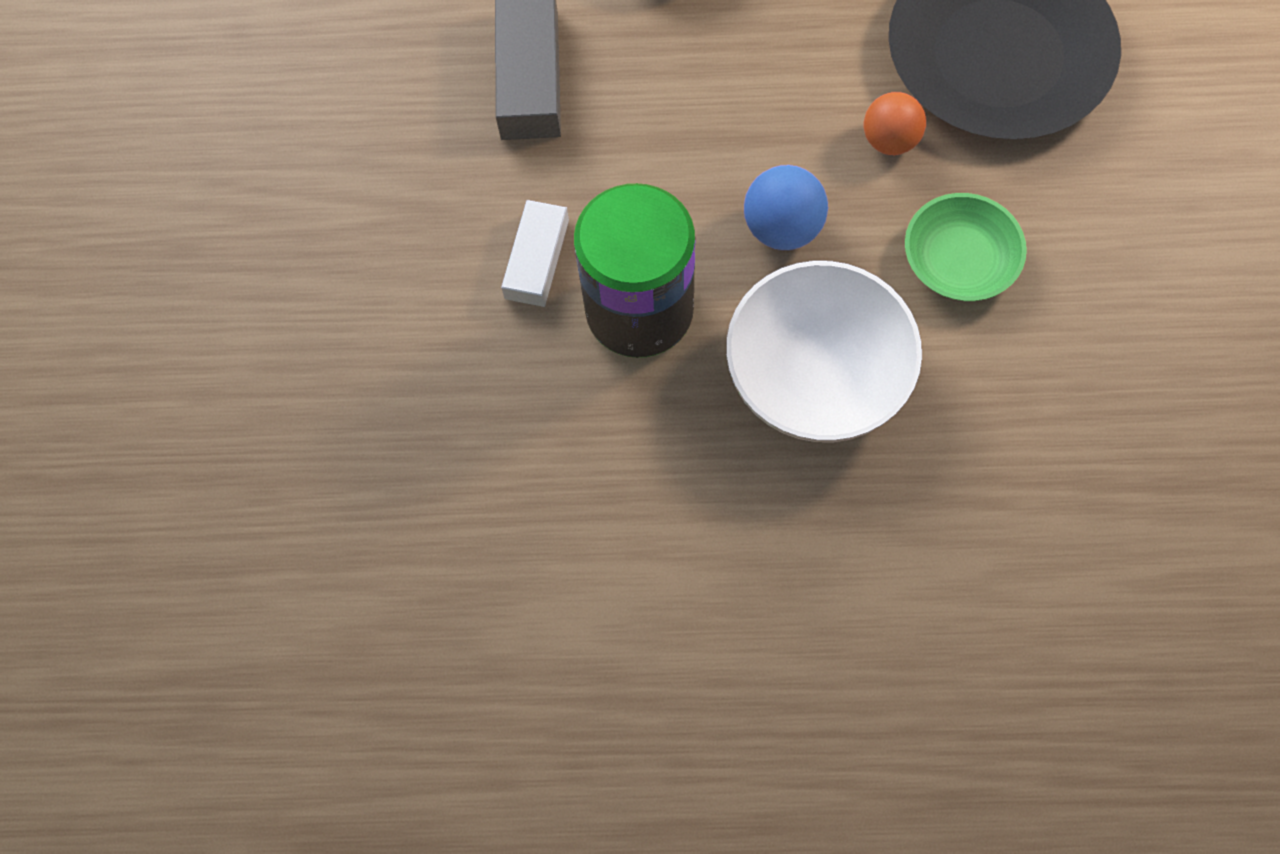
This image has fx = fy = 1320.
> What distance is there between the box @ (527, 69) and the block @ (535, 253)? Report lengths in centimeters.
The Euclidean distance from the box @ (527, 69) to the block @ (535, 253) measures 14.0 cm.
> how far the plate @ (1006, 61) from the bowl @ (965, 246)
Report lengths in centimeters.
Between the plate @ (1006, 61) and the bowl @ (965, 246), the distance is 15.5 cm.
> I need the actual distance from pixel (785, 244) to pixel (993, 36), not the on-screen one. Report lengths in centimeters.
Measured point to point, pixel (785, 244) and pixel (993, 36) are 24.3 cm apart.
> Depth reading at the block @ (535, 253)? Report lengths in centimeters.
The image puts the block @ (535, 253) at a depth of 90.1 cm.
